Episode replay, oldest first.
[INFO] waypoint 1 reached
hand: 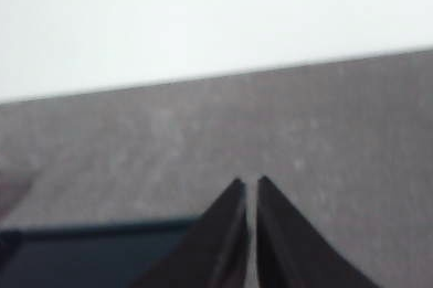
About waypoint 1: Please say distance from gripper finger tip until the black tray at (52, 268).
I estimate 376 mm.
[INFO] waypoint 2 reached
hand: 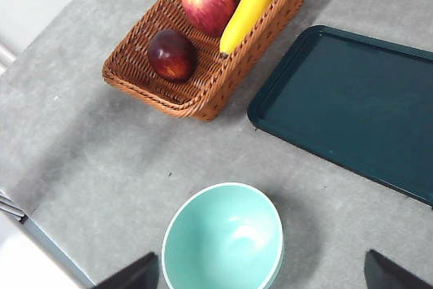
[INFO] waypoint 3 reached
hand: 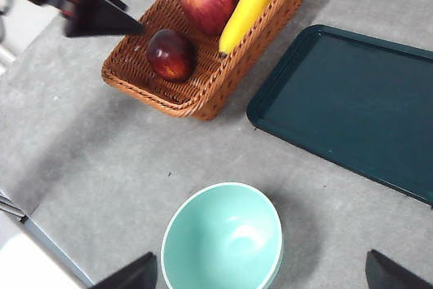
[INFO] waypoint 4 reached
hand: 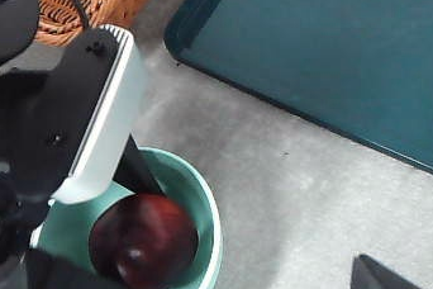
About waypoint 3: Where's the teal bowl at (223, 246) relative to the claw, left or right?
Left, judging by the image.
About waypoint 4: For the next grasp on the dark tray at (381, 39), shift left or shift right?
Right for the dark tray at (381, 39).
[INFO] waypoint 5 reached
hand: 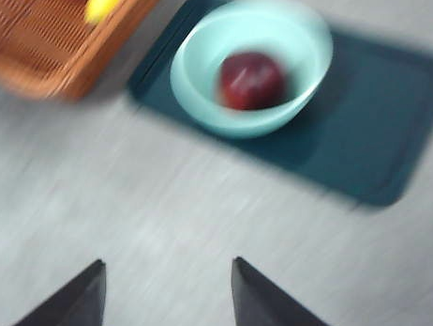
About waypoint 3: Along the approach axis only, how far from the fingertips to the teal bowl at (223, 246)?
It's 229 mm.
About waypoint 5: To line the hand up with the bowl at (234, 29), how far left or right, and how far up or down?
Shift 62 mm right and 52 mm up.
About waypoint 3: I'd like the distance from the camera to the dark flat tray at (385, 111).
It's roughly 397 mm from the lens.
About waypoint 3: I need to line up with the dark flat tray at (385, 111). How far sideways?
Probably 134 mm right.
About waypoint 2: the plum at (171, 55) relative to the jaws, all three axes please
The plum at (171, 55) is 118 mm left, 43 mm up and 398 mm forward.
